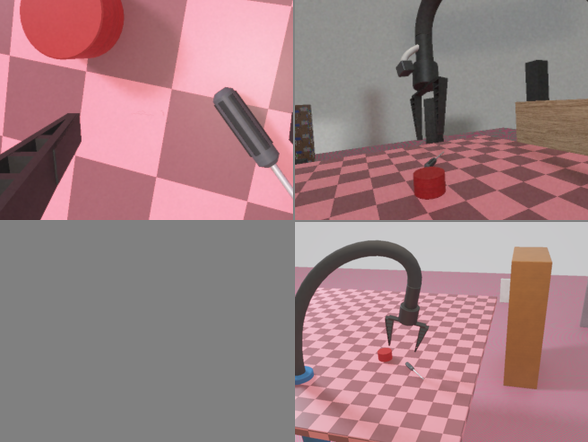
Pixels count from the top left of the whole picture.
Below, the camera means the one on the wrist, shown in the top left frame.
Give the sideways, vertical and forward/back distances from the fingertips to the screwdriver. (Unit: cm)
4.6 centimeters to the right, then 3.1 centimeters down, then 4.3 centimeters forward.

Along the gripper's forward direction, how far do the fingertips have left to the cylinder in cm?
6.4 centimeters.

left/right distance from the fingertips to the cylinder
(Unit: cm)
5.9 centimeters to the left.

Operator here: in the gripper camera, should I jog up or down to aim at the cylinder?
Up.

